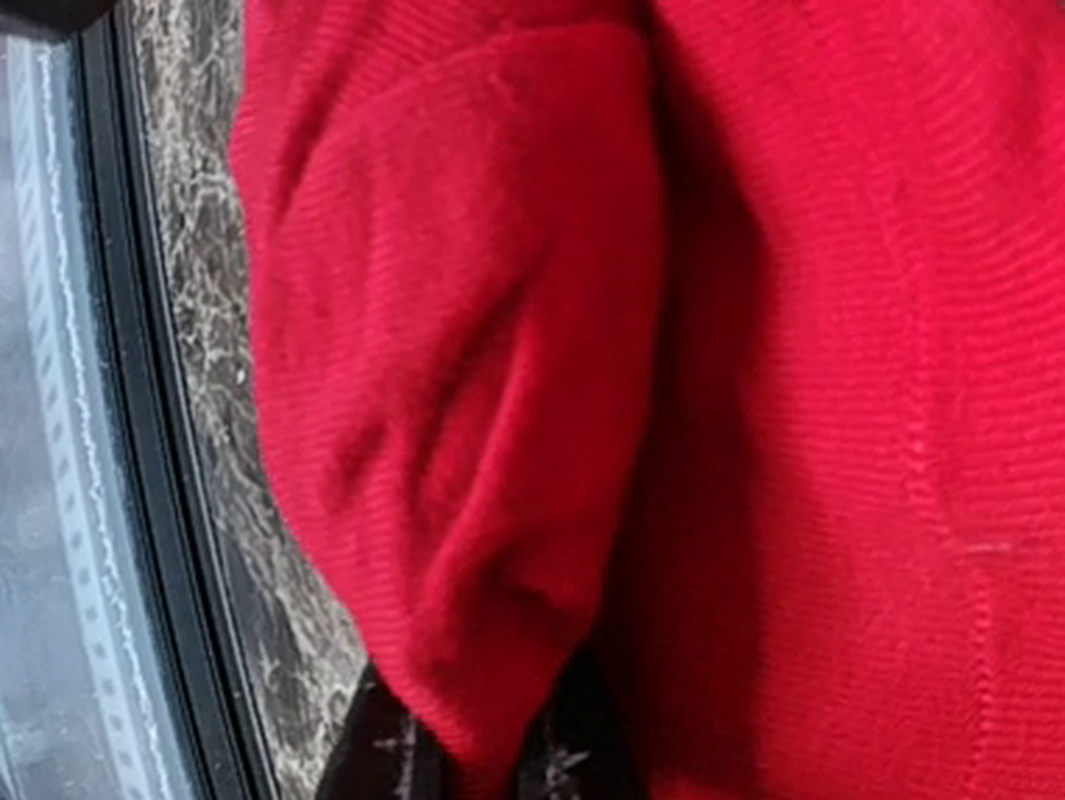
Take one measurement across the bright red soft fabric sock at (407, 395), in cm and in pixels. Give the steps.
Physical size ≈ 3.0 cm
Endpoints: (259, 410), (648, 371)
Size in the image = √((648 − 259)² + (410 − 371)²) = 391 px
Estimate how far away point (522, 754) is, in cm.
6.6
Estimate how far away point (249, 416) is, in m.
0.16
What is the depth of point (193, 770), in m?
0.21
